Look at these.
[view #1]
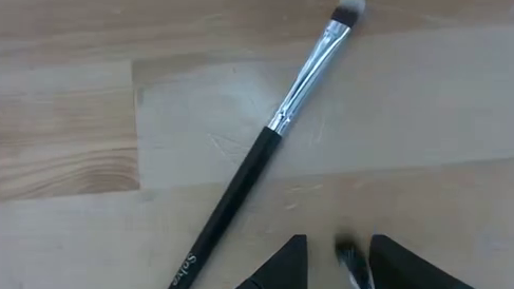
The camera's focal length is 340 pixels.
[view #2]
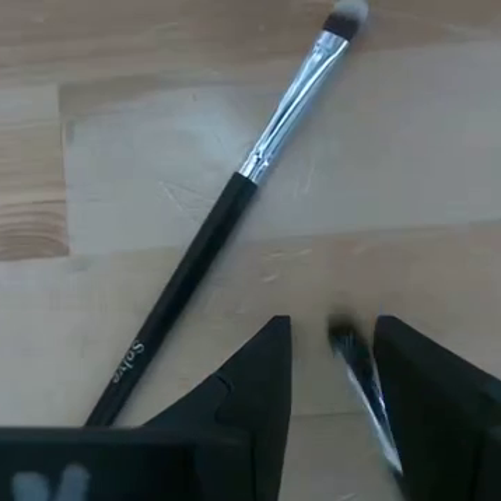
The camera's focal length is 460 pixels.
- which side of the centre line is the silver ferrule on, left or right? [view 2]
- right
